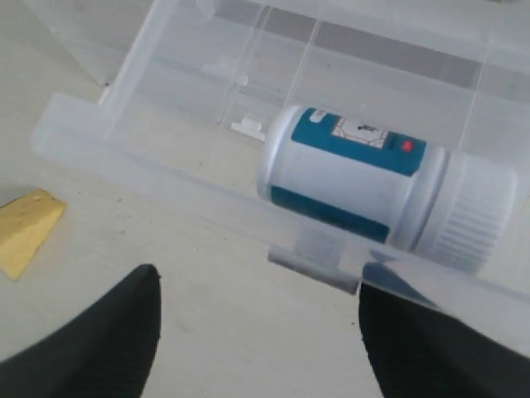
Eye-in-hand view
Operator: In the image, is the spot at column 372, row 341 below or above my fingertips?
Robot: below
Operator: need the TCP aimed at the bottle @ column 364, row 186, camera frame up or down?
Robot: up
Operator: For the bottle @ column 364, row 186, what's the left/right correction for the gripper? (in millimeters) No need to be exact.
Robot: 23 mm to the right
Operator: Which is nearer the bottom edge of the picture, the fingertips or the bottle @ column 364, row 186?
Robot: the fingertips
